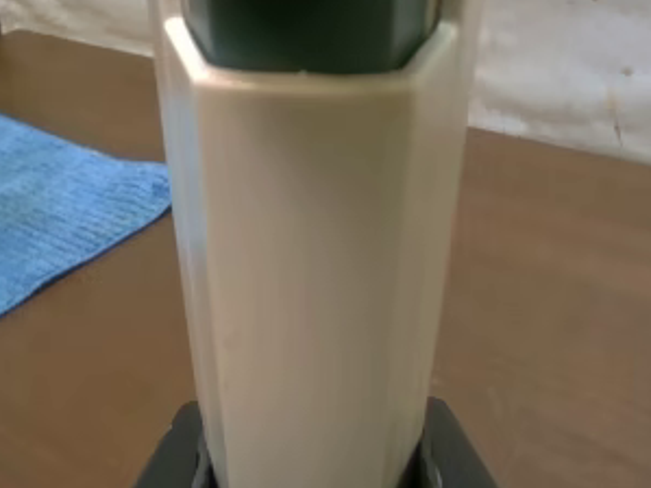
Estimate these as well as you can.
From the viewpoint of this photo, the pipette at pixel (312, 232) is 0.056 meters away.
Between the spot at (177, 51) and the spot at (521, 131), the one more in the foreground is the spot at (177, 51).
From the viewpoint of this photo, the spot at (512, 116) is 0.537 meters away.
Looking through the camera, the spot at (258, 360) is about 0.064 meters away.
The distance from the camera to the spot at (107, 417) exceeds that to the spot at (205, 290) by 0.274 meters.
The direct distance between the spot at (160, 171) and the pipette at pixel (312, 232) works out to 0.466 meters.
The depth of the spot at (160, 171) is 0.504 meters.
